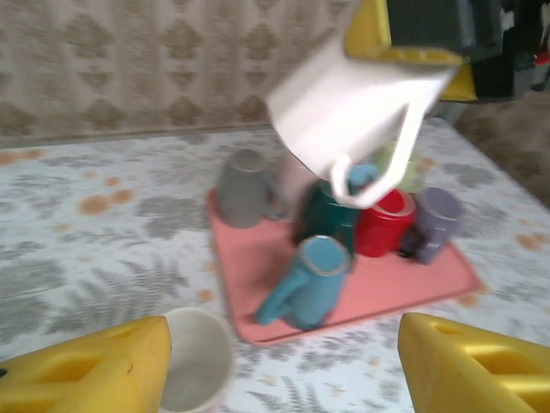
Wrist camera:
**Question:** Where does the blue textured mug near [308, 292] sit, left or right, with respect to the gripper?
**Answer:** Right

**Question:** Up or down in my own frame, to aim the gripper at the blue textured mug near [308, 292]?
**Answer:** Down

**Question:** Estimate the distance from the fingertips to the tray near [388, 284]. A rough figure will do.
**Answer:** Approximately 42 cm

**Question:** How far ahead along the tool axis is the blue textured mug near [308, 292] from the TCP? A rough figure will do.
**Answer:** Approximately 22 cm

